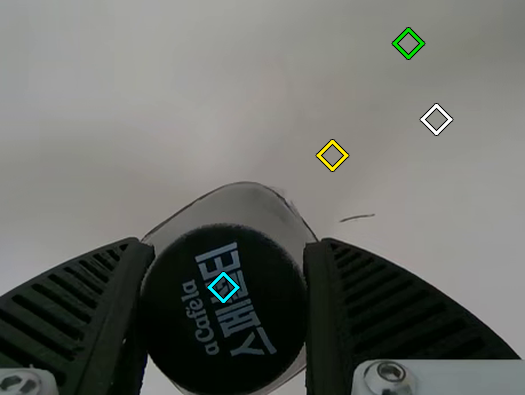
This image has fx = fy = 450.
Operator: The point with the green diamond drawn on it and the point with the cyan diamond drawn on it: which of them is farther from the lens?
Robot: point with the green diamond drawn on it
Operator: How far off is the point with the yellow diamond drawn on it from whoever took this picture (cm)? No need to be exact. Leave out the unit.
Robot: 29
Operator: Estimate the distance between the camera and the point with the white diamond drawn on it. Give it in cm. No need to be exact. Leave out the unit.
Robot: 30
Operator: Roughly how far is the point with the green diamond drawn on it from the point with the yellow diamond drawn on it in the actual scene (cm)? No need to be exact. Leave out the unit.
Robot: 10
